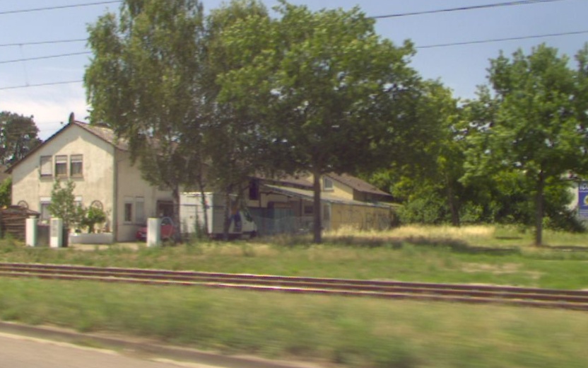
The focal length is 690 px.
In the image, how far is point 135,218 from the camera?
4336 centimetres

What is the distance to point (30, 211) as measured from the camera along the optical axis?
4056 centimetres

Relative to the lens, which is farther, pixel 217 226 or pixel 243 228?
pixel 243 228

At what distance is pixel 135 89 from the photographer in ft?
96.3

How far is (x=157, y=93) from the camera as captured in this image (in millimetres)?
30509

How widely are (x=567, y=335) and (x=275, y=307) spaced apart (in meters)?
3.04

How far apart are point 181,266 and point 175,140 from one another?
11133 millimetres

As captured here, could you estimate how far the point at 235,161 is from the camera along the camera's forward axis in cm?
3321

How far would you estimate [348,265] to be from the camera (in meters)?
20.6

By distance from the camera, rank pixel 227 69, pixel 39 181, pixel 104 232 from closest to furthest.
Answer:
pixel 227 69, pixel 104 232, pixel 39 181

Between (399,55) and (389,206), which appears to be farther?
(389,206)

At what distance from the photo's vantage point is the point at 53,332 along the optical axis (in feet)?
24.9

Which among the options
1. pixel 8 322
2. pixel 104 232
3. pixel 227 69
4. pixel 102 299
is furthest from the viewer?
pixel 104 232

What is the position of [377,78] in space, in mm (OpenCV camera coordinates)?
(3353, -4068, 28327)

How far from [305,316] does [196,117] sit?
23.7 m

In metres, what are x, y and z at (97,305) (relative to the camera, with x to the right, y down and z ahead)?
(-2.42, 1.44, 8.39)

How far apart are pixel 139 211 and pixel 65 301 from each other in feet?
118

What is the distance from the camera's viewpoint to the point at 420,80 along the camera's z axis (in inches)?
1303

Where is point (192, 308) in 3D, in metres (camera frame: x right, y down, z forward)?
(-1.21, 1.43, 8.16)

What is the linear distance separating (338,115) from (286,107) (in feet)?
8.16

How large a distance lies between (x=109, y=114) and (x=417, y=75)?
13.3 m

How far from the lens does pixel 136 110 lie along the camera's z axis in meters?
30.4
